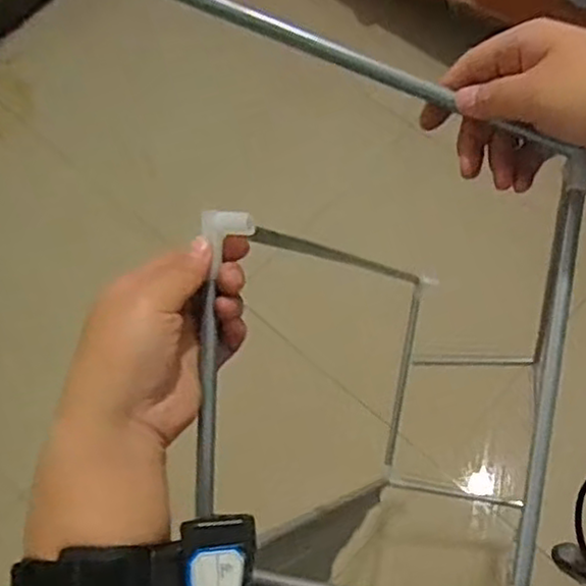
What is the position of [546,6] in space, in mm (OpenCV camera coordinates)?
(486, -527, 1416)

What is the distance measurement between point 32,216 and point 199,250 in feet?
5.263

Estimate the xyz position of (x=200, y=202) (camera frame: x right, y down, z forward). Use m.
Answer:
(-0.227, -0.219, 2.042)

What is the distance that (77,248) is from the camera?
1925 millimetres

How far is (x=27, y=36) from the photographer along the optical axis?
1984 mm

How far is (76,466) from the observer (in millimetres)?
338

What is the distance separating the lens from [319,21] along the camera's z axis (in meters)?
1.895

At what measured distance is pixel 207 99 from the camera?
2.060m

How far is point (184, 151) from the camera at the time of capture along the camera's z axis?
2.054 metres

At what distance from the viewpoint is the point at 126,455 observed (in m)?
0.348

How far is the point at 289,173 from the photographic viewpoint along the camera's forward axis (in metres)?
2.092

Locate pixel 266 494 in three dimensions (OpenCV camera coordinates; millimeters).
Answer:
(-48, 400, 1396)

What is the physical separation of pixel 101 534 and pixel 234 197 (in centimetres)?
176.9

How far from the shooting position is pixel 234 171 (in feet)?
6.815
